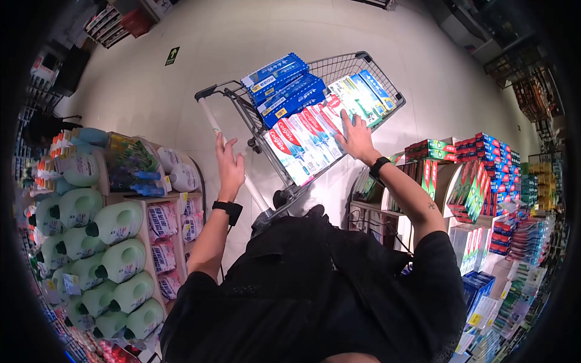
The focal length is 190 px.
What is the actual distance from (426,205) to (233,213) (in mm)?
504

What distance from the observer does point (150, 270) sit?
0.70 metres

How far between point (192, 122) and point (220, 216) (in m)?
1.45

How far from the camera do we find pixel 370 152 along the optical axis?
50.4 centimetres

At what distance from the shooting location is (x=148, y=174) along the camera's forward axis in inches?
31.21

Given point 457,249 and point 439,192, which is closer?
point 457,249

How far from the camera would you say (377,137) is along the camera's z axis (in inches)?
65.10

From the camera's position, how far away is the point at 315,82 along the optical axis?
1.821 feet

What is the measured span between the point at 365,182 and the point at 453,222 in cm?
75.7

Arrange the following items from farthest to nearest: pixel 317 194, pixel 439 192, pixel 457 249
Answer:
pixel 317 194 > pixel 439 192 > pixel 457 249

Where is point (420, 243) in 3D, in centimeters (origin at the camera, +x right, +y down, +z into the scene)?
(24.9, 12.0, 27.9)

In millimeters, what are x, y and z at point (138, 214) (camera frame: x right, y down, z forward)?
(-732, 160, 665)

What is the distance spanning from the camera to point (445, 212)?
1.936 ft

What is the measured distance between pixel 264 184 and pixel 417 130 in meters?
1.69

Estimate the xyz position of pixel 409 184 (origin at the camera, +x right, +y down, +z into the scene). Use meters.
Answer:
(0.287, 0.008, 0.384)

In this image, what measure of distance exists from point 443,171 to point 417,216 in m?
0.78

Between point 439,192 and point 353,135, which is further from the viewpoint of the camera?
point 439,192

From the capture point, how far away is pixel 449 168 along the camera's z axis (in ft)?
2.56

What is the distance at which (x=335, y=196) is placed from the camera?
1.56 m

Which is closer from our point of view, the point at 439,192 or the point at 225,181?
the point at 225,181

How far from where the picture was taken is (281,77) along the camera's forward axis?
595 mm

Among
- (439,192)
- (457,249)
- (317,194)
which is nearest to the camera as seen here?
(457,249)

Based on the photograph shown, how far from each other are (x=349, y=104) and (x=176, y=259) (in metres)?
1.36
